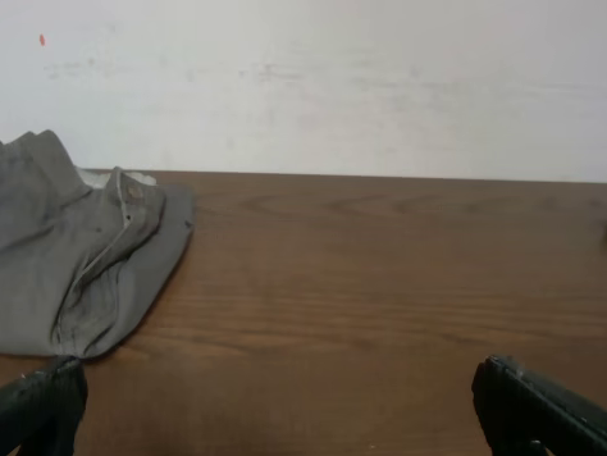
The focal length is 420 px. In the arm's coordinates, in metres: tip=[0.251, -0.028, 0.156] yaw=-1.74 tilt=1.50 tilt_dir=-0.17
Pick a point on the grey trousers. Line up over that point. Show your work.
Grey trousers: pixel (10, 261)
Where the gripper would land: below the picture
Error right in the picture ≈ -0.208 m
Error up in the picture ≈ 0.210 m
Picture right, in the arm's axes = (cos(yaw), sin(yaw)) = (cos(-1.74), sin(-1.74)) = (-0.168, -0.986)
Picture up, in the arm's axes = (-sin(yaw), cos(yaw)) = (0.986, -0.168)
Move = error right × picture right + error up × picture up = -0.208 × (-0.168, -0.986) + 0.210 × (0.986, -0.168) = (0.242, 0.170) m
New position = tip + move = (0.251, -0.028) + (0.242, 0.170) = (0.493, 0.142) m
Distance to move = √(0.242² + 0.170²) = 0.296 m
Lined up before the move (within 0.02 m)? 0.296 ≥ 0.02, so no
